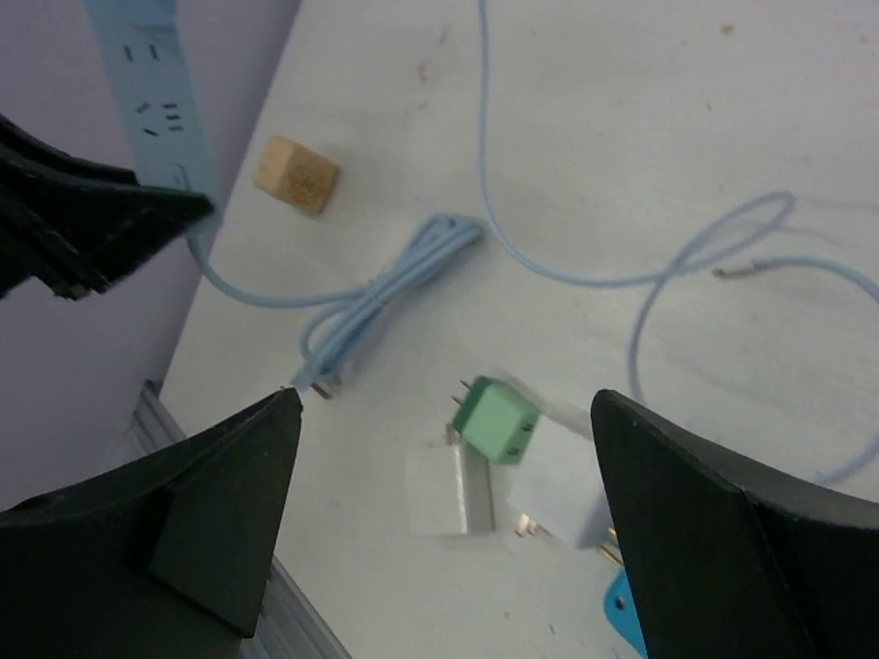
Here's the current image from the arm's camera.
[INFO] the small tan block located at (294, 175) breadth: 7.5 centimetres
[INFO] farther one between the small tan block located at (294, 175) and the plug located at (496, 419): the small tan block
